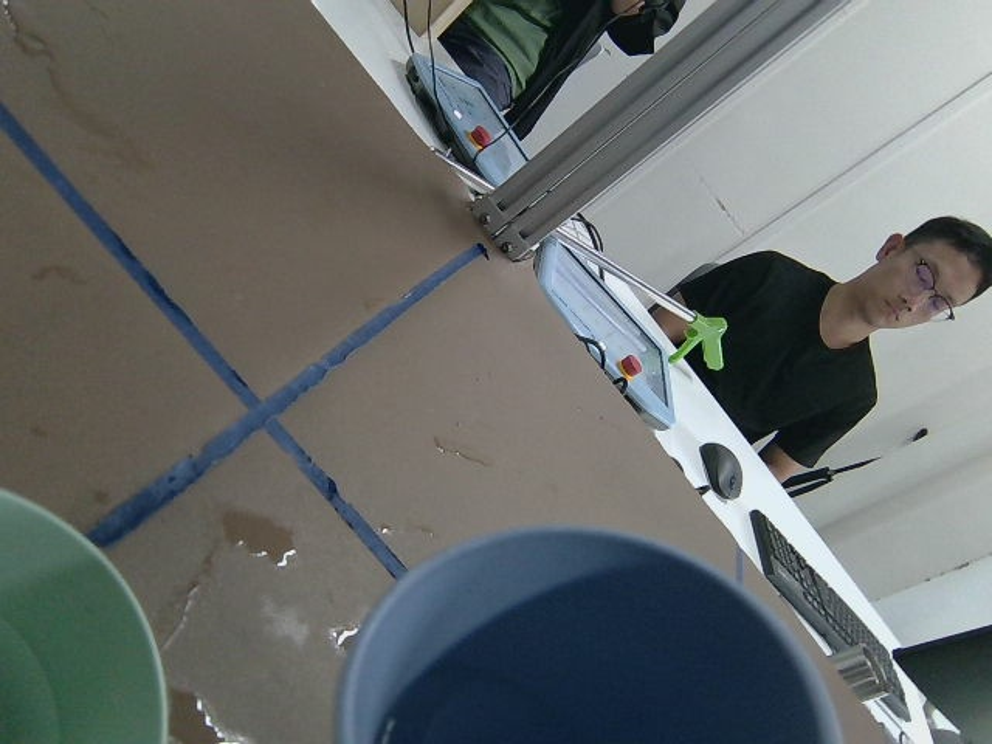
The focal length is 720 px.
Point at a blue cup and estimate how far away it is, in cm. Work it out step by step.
Location: (611, 600)
Edges: (358, 635), (791, 635)
Apparent size = 791 - 358 = 433 px
True size ≈ 9.4 cm
Distance from the camera = focal length · true size / apparent size = 720 · 9.4 / 433 = 15.6 cm
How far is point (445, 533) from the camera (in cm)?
38.6
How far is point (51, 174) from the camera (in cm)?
31.2
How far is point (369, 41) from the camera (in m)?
1.024
